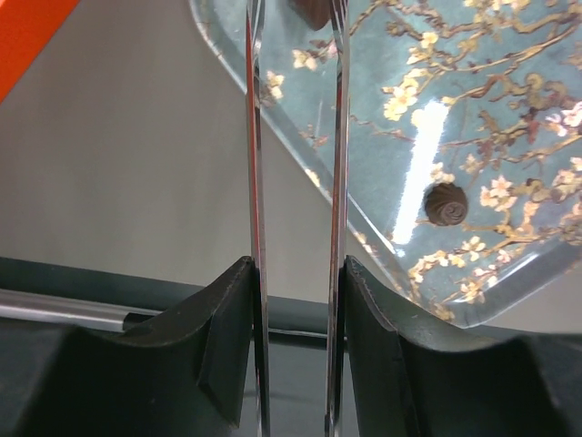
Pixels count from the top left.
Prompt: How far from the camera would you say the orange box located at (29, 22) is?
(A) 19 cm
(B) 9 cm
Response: A

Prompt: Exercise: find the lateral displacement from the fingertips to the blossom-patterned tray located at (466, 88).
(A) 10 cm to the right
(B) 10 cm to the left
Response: A

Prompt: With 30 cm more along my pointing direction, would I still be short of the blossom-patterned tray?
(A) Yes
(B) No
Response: B

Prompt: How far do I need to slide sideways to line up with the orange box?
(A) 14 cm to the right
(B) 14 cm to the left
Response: B

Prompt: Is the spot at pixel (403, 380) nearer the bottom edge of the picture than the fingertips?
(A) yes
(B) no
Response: A

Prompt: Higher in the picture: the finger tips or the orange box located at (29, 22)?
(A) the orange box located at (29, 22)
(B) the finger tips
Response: A

